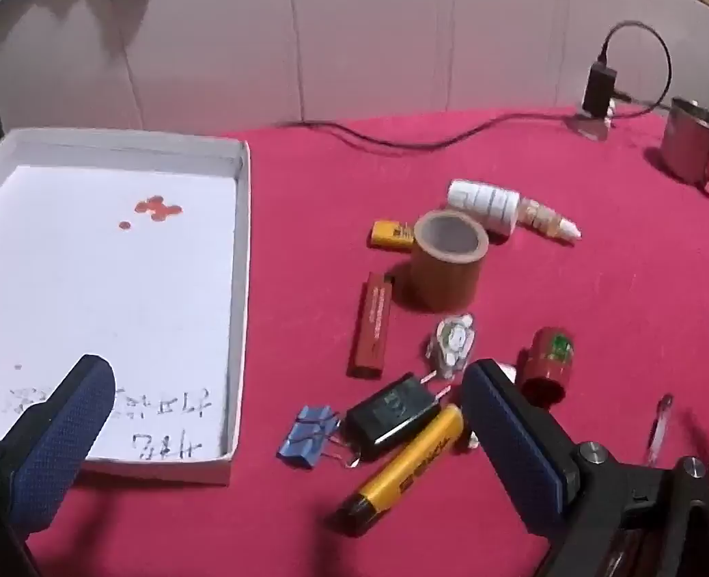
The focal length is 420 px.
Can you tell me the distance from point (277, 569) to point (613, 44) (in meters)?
0.772

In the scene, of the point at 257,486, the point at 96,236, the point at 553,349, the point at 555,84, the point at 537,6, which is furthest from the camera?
the point at 555,84

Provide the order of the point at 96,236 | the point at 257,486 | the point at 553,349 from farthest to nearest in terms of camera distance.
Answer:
1. the point at 96,236
2. the point at 553,349
3. the point at 257,486

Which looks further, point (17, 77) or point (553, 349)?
point (17, 77)

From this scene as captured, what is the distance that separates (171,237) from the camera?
310 millimetres

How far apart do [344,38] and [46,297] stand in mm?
409

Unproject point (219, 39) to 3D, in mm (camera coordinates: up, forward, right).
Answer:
(273, 388, -141)

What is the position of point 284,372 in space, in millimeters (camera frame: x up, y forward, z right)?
(-51, 248, -41)

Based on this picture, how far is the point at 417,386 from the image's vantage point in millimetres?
223

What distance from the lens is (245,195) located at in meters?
0.329

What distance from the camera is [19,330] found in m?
0.211

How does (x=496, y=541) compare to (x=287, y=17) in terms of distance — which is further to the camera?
(x=287, y=17)

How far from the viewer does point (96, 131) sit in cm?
32.7

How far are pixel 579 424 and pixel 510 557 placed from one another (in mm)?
92

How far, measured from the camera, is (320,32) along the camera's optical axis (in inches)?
16.31

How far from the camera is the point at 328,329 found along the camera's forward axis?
27.3 centimetres

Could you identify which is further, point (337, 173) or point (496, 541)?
point (337, 173)

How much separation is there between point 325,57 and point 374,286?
12.17 inches

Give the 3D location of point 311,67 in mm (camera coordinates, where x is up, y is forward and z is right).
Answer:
(256, 441, -43)

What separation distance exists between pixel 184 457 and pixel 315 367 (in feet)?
0.309

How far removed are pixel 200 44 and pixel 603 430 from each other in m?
0.508

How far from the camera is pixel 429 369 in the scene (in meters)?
0.253

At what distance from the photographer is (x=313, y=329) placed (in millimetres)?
273
